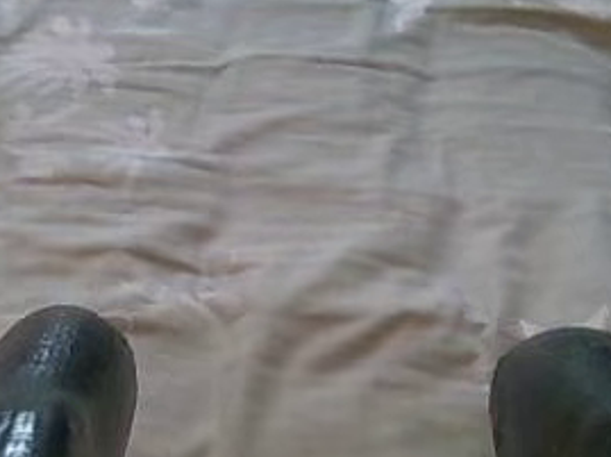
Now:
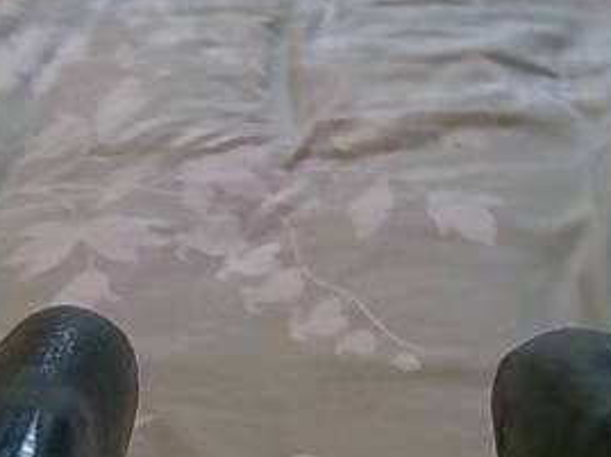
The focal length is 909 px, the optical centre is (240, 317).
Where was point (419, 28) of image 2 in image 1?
[65, 213]
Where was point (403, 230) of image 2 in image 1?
out of view
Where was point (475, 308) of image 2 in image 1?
out of view
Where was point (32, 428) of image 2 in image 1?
on the gripper
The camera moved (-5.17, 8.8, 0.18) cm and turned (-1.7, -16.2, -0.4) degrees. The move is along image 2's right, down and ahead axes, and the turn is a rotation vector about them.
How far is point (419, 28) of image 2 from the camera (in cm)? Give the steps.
In image 1: (65, 213)
Lens distortion: small
Corrected for the turn = (65, 213) rotated by (1.7, 16.2, 0.4) degrees = (325, 187)
Parallax in y = 187 - 28 = 159 px
Pixels from centre = 187 - 317 = -130 px
Depth = (focal length · move down - pixels from centre · move ahead) / parallax = (909 · 8.8 - (-130) · 0.18) / 159 = (7999.2 - (-23.4)) / 159 = 8022.6 / 159 = 50.5 cm
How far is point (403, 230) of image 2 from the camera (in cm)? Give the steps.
In image 1: out of view, so can't triangulate
Depth by eye ≈ 40.5 cm
